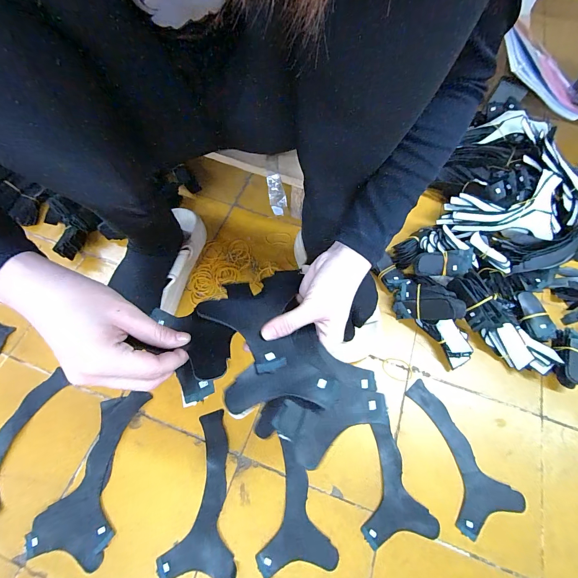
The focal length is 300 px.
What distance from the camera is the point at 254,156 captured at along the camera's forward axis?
1.693 feet

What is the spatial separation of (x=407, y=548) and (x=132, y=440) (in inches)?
15.25

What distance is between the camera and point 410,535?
1.253 ft

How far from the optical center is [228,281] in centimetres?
53.0

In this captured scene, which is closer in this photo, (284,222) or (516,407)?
(516,407)

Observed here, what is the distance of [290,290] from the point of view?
1.136ft

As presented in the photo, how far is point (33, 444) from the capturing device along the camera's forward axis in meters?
0.42

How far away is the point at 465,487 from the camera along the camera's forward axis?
0.41m

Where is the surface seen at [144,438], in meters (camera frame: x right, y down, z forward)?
(-0.204, 0.211, 0.427)

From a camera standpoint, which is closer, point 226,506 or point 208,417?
point 226,506

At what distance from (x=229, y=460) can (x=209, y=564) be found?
4.35 inches

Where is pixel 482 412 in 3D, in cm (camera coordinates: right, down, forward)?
(28.6, 18.4, 44.9)

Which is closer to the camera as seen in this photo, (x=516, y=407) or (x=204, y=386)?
(x=204, y=386)

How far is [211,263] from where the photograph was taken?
1.817 ft

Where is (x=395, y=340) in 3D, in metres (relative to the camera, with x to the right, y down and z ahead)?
(0.172, 0.083, 0.487)

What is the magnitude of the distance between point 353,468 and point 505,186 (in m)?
0.51

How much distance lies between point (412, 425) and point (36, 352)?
584mm

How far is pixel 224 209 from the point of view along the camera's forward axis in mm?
618

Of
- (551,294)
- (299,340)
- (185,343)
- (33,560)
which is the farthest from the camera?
(551,294)

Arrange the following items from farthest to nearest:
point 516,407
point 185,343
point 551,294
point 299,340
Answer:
1. point 551,294
2. point 516,407
3. point 299,340
4. point 185,343

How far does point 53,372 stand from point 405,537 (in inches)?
21.43

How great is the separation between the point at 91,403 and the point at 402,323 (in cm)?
49.6

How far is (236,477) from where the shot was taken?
0.41 metres
